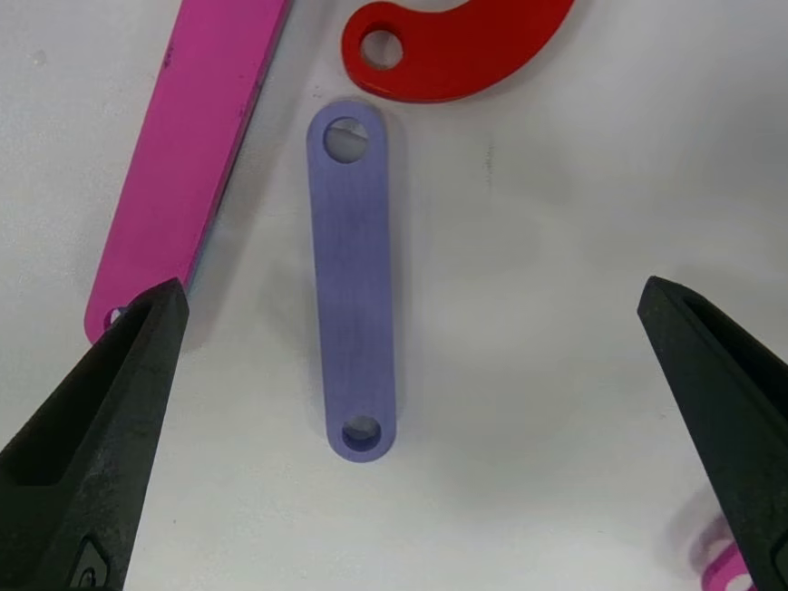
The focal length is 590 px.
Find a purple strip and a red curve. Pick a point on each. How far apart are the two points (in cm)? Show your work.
Purple strip: pixel (352, 280), depth ≈ 14.2 cm
Red curve: pixel (456, 50), depth ≈ 12.9 cm
Offset in the image plane ≈ 5.5 cm
Depth offset = 14.2 - 12.9 = 1.3 cm
Straight-line distance = sqrt(offset in the image plane^2 + depth offset^2) = sqrt(5.5^2 + 1.3^2) = 5.7 cm
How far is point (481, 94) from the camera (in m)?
0.137
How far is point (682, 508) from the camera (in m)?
0.163
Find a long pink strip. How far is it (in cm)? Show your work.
Pixel: (189, 154)
Opposite edges: (134, 152), (227, 183)
Apparent span = sqrt((227 - 134)^2 + (183 - 152)^2) = 98 px
Physical span ≈ 2.1 cm
Distance from the camera = focal length * physical span / apparent span = 590 * 2.1 / 98 = 12.6 cm
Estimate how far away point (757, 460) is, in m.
0.084
